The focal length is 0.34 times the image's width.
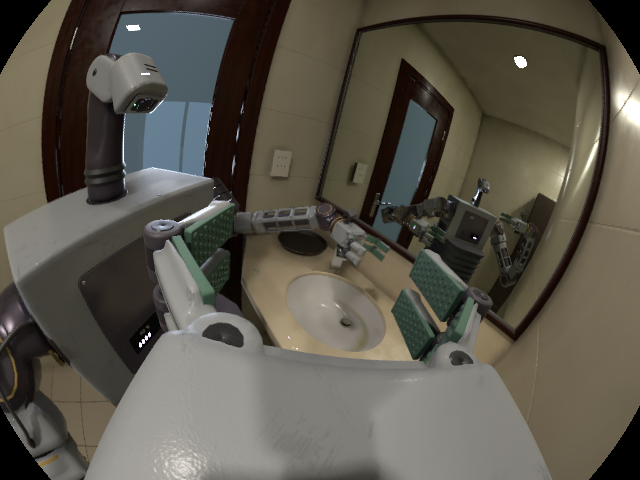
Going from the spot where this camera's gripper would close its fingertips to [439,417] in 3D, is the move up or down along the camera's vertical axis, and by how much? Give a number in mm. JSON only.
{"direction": "down", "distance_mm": 16}

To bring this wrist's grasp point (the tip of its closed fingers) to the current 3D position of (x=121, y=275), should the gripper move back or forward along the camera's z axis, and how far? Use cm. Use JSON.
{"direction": "forward", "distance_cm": 4.9}

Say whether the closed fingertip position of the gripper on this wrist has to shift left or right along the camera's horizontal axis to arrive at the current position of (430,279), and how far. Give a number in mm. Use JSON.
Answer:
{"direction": "right", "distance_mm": 59}

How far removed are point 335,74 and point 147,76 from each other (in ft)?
3.294

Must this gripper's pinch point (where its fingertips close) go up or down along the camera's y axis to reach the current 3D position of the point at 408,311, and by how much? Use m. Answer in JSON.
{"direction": "down", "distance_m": 0.029}

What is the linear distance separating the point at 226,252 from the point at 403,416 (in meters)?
0.121

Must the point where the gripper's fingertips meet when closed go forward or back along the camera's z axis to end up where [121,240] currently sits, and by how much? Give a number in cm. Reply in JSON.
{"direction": "forward", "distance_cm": 4.4}

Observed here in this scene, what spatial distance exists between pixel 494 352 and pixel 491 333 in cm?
7.6

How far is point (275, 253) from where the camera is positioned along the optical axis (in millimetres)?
967

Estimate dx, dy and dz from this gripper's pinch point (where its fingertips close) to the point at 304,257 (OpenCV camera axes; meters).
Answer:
(-0.073, 0.065, 0.866)

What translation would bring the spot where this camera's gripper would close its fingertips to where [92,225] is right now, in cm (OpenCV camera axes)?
(-23.4, -3.0, 0.5)

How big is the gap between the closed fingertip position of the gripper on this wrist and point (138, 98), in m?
0.246

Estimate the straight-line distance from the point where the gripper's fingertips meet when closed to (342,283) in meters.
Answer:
0.824

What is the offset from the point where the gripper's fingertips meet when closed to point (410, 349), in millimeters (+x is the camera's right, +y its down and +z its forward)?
(51, 48, -22)

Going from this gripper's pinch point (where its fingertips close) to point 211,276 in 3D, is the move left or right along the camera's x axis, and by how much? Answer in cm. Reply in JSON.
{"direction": "left", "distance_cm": 5.7}

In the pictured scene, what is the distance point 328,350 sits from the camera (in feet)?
1.873

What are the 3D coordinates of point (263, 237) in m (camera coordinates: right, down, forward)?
(-0.285, -0.013, 1.071)

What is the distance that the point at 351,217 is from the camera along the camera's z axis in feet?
2.044

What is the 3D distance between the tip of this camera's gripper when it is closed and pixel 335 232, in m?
0.531

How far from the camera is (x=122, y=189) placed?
7.89 inches
